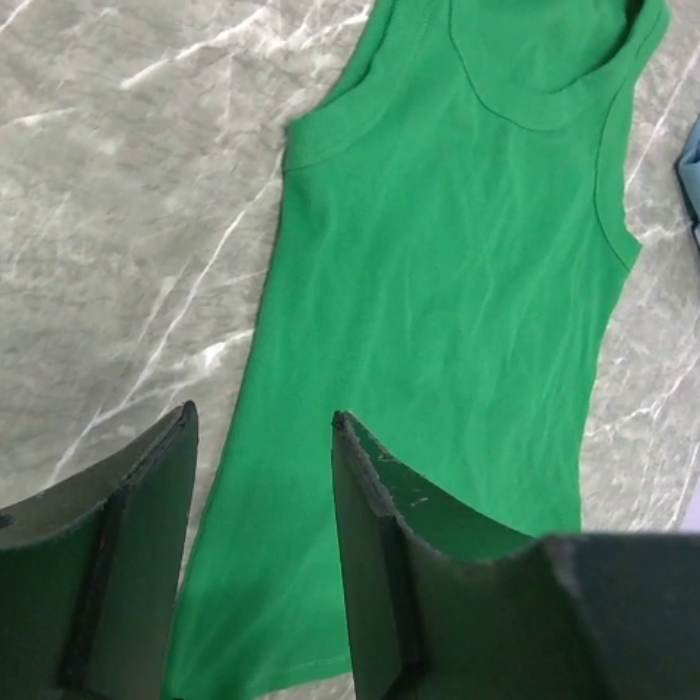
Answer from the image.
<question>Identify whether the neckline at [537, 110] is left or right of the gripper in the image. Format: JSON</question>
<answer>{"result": "right"}</answer>
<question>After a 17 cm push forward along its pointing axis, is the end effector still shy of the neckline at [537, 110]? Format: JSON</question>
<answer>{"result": true}</answer>
